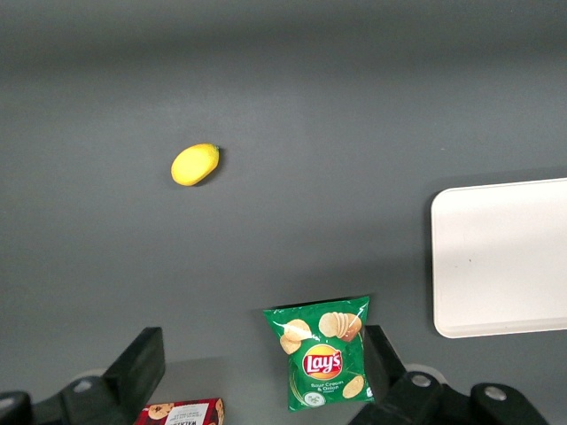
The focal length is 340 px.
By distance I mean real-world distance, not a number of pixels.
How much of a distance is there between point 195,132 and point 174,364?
418 mm

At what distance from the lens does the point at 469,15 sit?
1.703 feet

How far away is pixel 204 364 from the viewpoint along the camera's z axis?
2.057ft

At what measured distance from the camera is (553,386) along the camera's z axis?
62.3 cm

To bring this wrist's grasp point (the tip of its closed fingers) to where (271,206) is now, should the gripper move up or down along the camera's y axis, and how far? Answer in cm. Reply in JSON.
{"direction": "up", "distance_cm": 7.0}

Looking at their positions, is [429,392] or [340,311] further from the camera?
[340,311]

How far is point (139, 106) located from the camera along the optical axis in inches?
21.67

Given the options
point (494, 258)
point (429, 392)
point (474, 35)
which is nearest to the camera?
point (429, 392)

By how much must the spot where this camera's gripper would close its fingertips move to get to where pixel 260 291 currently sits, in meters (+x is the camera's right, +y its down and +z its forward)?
(-0.032, 0.078, 0.438)

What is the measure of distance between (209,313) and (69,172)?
0.337 m

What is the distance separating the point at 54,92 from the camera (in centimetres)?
54.8

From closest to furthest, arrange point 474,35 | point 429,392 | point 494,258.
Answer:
point 429,392
point 474,35
point 494,258

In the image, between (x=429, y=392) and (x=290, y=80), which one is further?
(x=290, y=80)

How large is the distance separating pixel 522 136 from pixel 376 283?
0.335m

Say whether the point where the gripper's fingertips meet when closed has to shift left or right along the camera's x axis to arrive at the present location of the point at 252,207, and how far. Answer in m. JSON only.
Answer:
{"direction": "left", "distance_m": 0.045}

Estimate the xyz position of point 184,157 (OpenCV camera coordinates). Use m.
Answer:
(-0.155, -0.092, 0.526)

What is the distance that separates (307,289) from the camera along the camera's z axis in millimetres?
599

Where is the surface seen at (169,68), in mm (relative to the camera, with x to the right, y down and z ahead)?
(-184, -235, 540)

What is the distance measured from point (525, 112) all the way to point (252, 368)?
0.633 m

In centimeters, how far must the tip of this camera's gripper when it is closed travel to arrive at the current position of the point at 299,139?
43.2

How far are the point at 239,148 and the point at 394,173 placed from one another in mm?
257

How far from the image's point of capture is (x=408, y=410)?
0.088 meters

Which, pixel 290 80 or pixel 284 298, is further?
pixel 284 298

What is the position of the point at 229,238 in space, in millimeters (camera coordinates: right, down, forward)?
(-97, 37, 586)

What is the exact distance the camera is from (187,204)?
57.7 centimetres

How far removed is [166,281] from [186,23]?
42.1cm

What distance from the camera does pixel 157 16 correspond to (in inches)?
20.71
